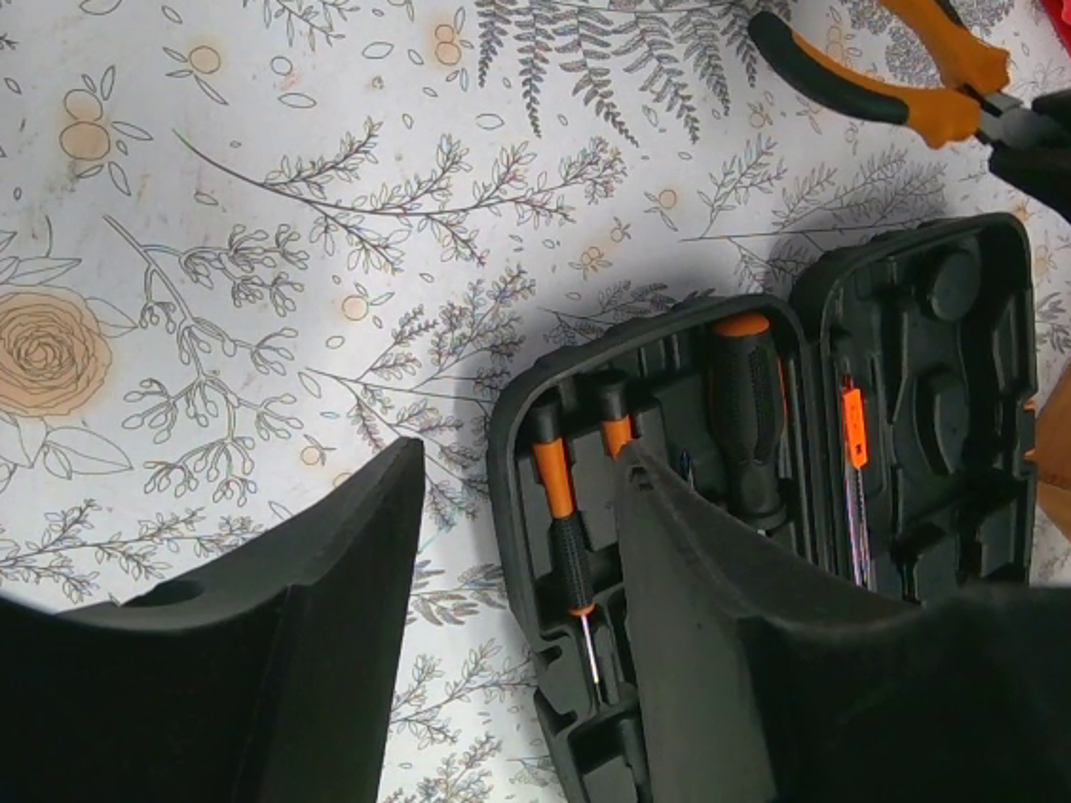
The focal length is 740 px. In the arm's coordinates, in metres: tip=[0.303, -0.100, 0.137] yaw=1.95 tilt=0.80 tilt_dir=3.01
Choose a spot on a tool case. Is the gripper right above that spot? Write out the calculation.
Tool case: at (916, 317)
Spot straight below the gripper: (360, 345)
Offset right in the picture ≈ 0.261 m
Offset up in the picture ≈ -0.003 m
Picture right, in the arm's axes = (cos(yaw), sin(yaw)) = (cos(1.95), sin(1.95)) = (-0.370, 0.929)
Picture up, in the arm's axes = (-sin(yaw), cos(yaw)) = (-0.929, -0.370)
Move = offset right * picture right + offset up * picture up = 0.261 * (-0.370, 0.929) + (-0.003) * (-0.929, -0.370) = (-0.094, 0.244) m
Goal = tip + move = (0.303, -0.100) + (-0.094, 0.244) = (0.209, 0.144) m
Distance to move = sqrt((-0.094)^2 + 0.244^2) = 0.261 m
Lined up (within 0.02 m)? 0.261 >= 0.02, so no
